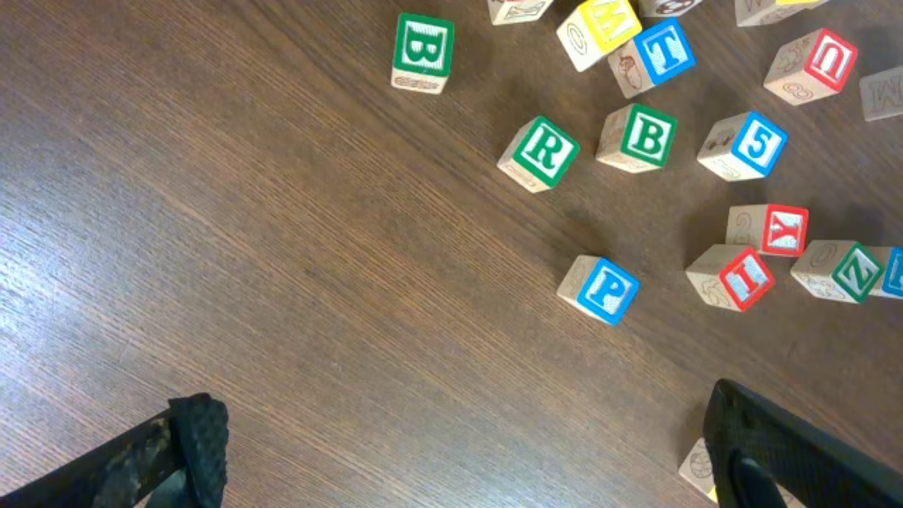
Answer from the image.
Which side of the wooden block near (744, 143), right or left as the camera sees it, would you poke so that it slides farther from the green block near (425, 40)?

left

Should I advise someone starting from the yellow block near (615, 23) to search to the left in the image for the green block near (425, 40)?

yes

